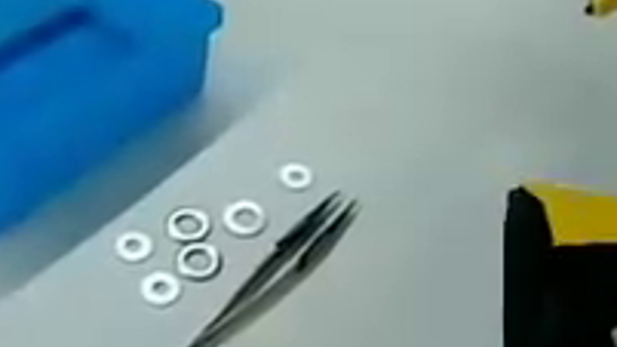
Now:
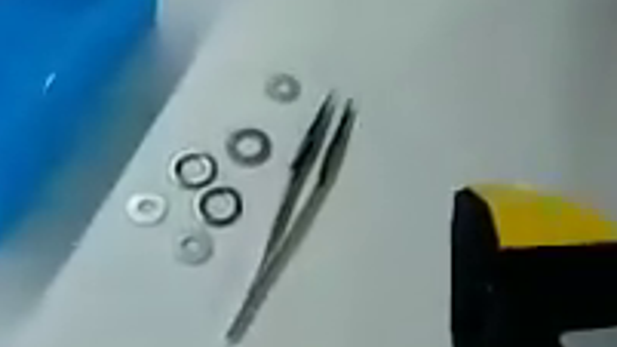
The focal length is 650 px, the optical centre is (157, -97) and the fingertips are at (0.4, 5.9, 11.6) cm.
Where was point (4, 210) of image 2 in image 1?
[8, 212]
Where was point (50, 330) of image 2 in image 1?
[17, 329]
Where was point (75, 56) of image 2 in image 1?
[116, 102]
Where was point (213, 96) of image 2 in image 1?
[229, 168]
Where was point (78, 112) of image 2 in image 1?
[103, 149]
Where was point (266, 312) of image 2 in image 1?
out of view
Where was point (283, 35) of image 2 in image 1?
[313, 129]
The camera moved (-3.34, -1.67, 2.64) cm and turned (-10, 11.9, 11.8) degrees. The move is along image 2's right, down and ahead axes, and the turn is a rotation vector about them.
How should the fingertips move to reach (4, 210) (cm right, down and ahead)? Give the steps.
Match in image 1: (8, 212)
Lens distortion: large, but it has little effect on this depth
Corrected for the turn = (8, 212) rotated by (10, -11.9, -11.8) degrees = (-70, 133)
Shift in y = 133 - 210 = -77 px
Pixels from centre = 133 - (-97) = 230 px
Depth = (focal length * move down - pixels from centre * move ahead) / shift = (650 * (-1.67) - 230 * 2.64) / (-77) = (-1085.5 - 607.2) / (-77) = -1692.7 / (-77) = 22.0 cm
Right of the camera ≈ -5.8 cm
Down from the camera ≈ 11.5 cm
Offset = (right, down, depth) - fingertips = (-5.8, 11.5, 22.0) - (0.4, 5.9, 11.6) = (-6.2, 5.6, 10.4) cm
Between the fingers? no
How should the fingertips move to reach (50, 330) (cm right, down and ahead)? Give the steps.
Match in image 1: (17, 329)
Lens distortion: large, but it has little effect on this depth
Corrected for the turn = (17, 329) rotated by (10, -11.9, -11.8) degrees = (-33, 231)
Shift in y = 231 - 330 = -99 px
Pixels from centre = 231 - (-97) = 328 px
Depth = (focal length * move down - pixels from centre * move ahead) / shift = (650 * (-1.67) - 328 * 2.64) / (-99) = (-1085.5 - 865.92) / (-99) = -1951.42 / (-99) = 19.7 cm
Right of the camera ≈ -3.9 cm
Down from the camera ≈ 15.5 cm
Offset = (right, down, depth) - fingertips = (-3.9, 15.5, 19.7) - (0.4, 5.9, 11.6) = (-4.3, 9.6, 8.1) cm
Between the fingers? no
